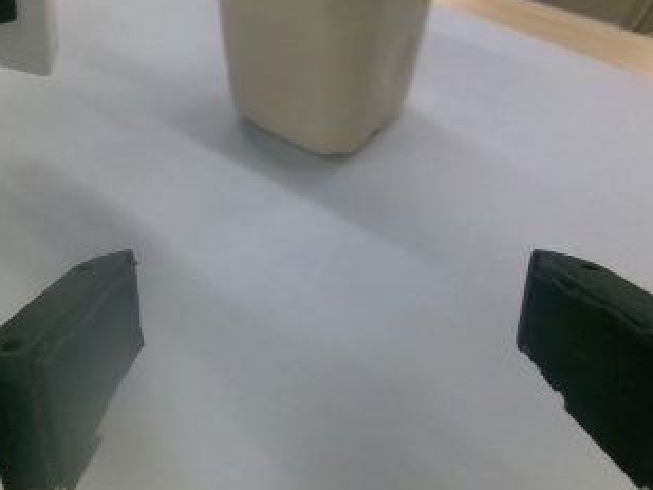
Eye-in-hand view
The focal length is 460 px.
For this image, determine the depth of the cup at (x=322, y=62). That's 19 cm.
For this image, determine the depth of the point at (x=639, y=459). That's 7 cm.
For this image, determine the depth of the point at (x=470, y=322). That's 19 cm.
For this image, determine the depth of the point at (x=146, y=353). That's 17 cm.
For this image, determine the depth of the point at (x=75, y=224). That's 20 cm.
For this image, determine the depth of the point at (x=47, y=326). That's 6 cm.
